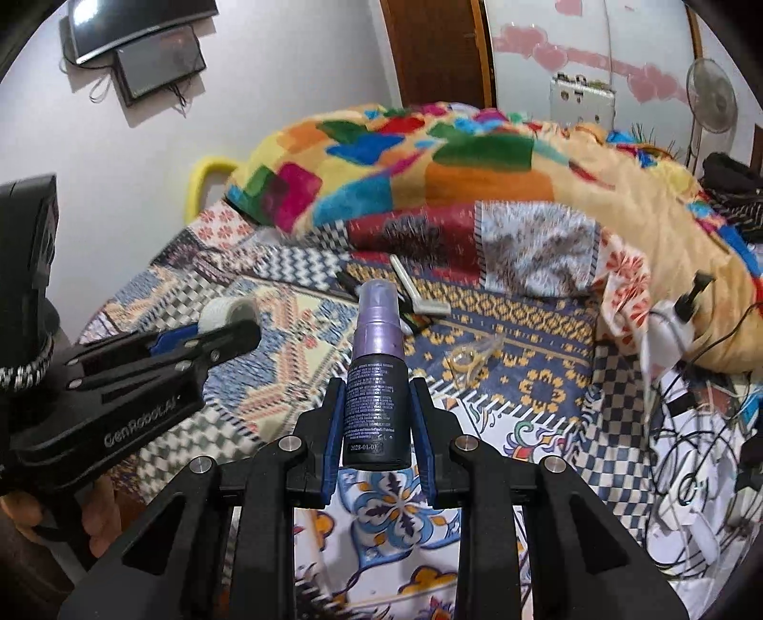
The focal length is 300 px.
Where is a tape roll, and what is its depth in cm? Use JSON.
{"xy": [223, 311], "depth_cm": 15.3}
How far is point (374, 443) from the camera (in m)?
0.09
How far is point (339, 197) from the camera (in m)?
0.47
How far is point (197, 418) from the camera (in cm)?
26.3
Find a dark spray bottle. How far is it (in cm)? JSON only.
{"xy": [377, 422], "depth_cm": 9.8}
